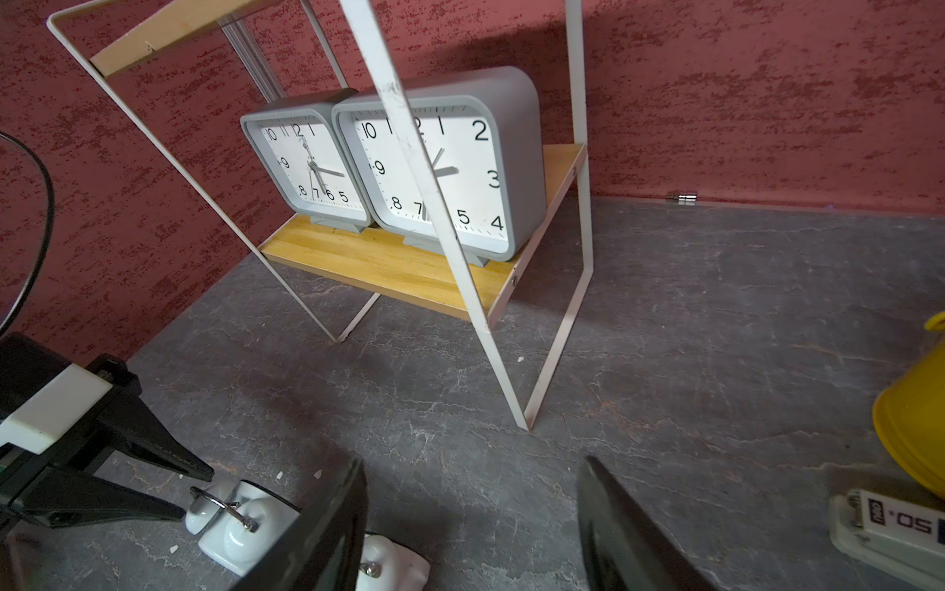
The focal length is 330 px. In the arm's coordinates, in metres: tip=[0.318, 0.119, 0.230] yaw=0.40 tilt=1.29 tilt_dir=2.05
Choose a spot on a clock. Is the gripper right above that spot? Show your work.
Clock: pixel (487, 214)
Spot straight below the gripper: below the image
Gap right in the image ≈ 0.008 m
Gap up in the image ≈ 0.160 m
Image right, in the arm's axes = (cos(yaw), sin(yaw)) = (cos(0.40), sin(0.40)) = (0.921, 0.389)
Image up, in the arm's axes = (-sin(yaw), cos(yaw)) = (-0.389, 0.921)
Move = gap right × image right + gap up × image up = 0.008 × (0.921, 0.389) + 0.160 × (-0.389, 0.921) = (-0.055, 0.150) m
New position = tip + move = (0.318, 0.119) + (-0.055, 0.150) = (0.263, 0.269) m
Distance to move = √((-0.055)² + 0.150²) = 0.160 m
Lined up (within 0.02 m)? 0.160 ≥ 0.02, so no
